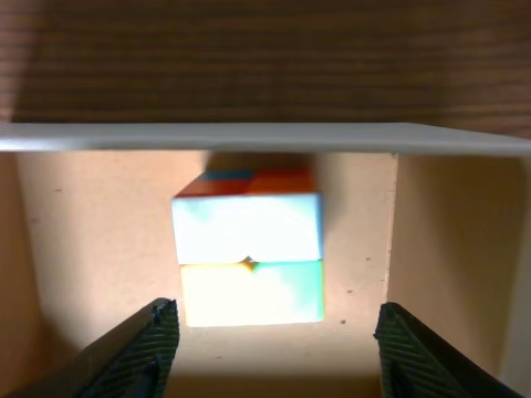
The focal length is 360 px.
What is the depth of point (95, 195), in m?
0.174
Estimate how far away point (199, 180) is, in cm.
15.0
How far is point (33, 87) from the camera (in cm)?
16.3
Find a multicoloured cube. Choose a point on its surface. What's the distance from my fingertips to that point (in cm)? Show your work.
Where the fingertips would meet: pixel (274, 329), depth ≈ 9.5 cm
Multicoloured cube: pixel (246, 211), depth ≈ 12.0 cm
Forward = object depth - fingertip depth = 12.0 - 9.5 = 2.5 cm
Right of the fingertips ≈ -1.0 cm
Down from the fingertips ≈ -3.0 cm
Total distance = √(forward² + right² + down²) = √(2.5² + (-1.0)² + (-3.0)²) = 4.0 cm
